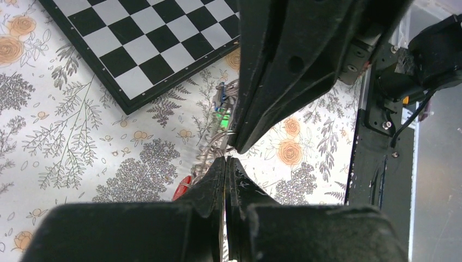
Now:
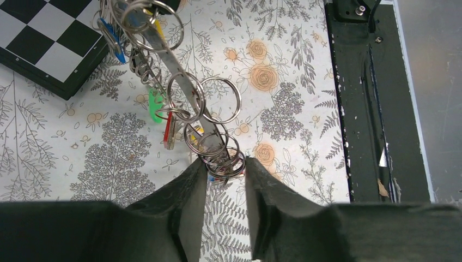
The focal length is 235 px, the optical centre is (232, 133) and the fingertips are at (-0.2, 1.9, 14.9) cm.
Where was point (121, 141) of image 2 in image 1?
[154, 164]
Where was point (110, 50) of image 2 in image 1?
[176, 86]
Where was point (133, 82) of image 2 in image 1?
[182, 117]
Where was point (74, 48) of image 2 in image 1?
[149, 75]
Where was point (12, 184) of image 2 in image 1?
[52, 167]
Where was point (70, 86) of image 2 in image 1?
[134, 104]
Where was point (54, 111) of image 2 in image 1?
[111, 118]
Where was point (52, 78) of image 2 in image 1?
[123, 93]
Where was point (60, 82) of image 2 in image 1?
[128, 99]
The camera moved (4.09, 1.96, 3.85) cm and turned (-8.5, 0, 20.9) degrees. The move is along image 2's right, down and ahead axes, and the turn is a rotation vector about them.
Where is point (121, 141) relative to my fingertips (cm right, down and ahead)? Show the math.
Same point in image 1: (154, 164)
Lens distortion: small
Without the rotation = (154, 164) rotated by (8.5, 0, -20.9) degrees = (165, 155)
Disparity in x = 165 - 121 = 44 px
Pixels from centre = 165 - 232 = -67 px
Depth = (focal length * move right - pixels from centre * move ahead) / disparity = (235 * 4.09 - (-67) * 3.85) / 44 = (961.15 - (-257.95)) / 44 = 1219.1 / 44 = 27.7 cm
Right of the camera = (x - centre x) * depth / focal length = (121 - 232) * 27.7 / 235 = -13.1 cm
Down from the camera = (y - centre y) * depth / focal length = (141 - 133) * 27.7 / 235 = 0.9 cm
From the fingertips = (right, down, depth) - fingertips = (-13.1, 0.9, 27.7) - (-0.2, 1.9, 14.9) = (-12.9, -1.0, 12.8) cm
Between the fingers? no
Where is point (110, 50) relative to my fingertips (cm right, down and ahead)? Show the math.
Same point in image 1: (176, 86)
Lens distortion: small
Without the rotation = (176, 86) rotated by (8.5, 0, -20.9) degrees = (154, 74)
Disparity in x = 154 - 110 = 44 px
Pixels from centre = 154 - 232 = -78 px
Depth = (focal length * move right - pixels from centre * move ahead) / disparity = (235 * 4.09 - (-78) * 3.85) / 44 = (961.15 - (-300.3)) / 44 = 1261.45 / 44 = 28.7 cm
Right of the camera = (x - centre x) * depth / focal length = (110 - 232) * 28.7 / 235 = -14.9 cm
Down from the camera = (y - centre y) * depth / focal length = (50 - 133) * 28.7 / 235 = -10.1 cm
From the fingertips = (right, down, depth) - fingertips = (-14.9, -10.1, 28.7) - (-0.2, 1.9, 14.9) = (-14.7, -12.0, 13.8) cm
Between the fingers? no
